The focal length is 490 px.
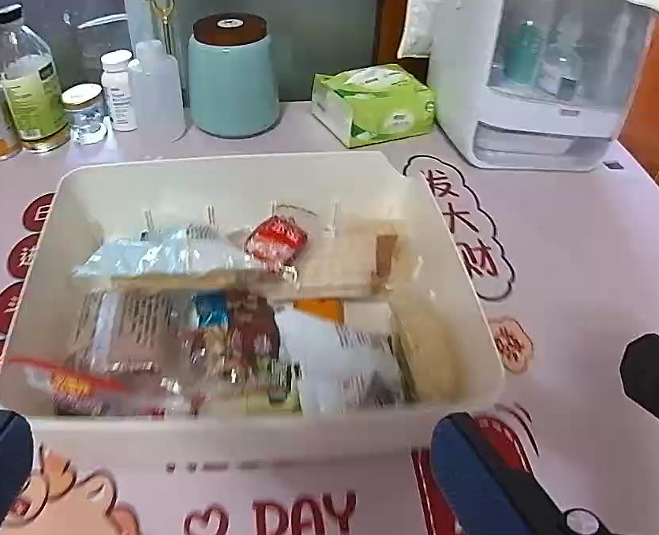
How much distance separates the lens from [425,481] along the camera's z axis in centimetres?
32.2

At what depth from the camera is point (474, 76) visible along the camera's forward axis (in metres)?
0.499

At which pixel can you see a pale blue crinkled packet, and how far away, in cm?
[151,255], 31.6 cm

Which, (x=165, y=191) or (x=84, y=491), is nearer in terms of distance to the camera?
(x=84, y=491)

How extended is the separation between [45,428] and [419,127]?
0.537 m

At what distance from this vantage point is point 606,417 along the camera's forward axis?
0.367m

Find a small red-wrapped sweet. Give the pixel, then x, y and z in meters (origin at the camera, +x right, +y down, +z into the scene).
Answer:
(275, 239), at (-0.044, -0.023, 0.391)

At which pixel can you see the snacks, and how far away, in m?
(230,330), 0.342 m

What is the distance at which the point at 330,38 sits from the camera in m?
0.640

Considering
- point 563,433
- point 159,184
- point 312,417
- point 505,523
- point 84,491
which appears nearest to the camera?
point 505,523

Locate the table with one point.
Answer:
[624,298]

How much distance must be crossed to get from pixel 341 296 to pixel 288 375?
8.1 centimetres

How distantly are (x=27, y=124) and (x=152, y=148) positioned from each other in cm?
16.9

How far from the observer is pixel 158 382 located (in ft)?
0.988

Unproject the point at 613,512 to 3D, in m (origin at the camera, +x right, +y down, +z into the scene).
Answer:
(0.243, 0.189, 0.309)

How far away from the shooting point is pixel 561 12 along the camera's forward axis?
44.9cm

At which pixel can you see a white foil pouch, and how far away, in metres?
[336, 357], 0.314 metres

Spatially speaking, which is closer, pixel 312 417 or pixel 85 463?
pixel 312 417

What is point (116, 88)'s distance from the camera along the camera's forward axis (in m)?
0.532

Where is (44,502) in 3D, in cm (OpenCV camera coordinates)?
(-19.3, 16.8, 26.9)

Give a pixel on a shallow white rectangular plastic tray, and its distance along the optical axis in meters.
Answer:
(454,298), 0.352 meters

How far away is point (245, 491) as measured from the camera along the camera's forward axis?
30.2cm
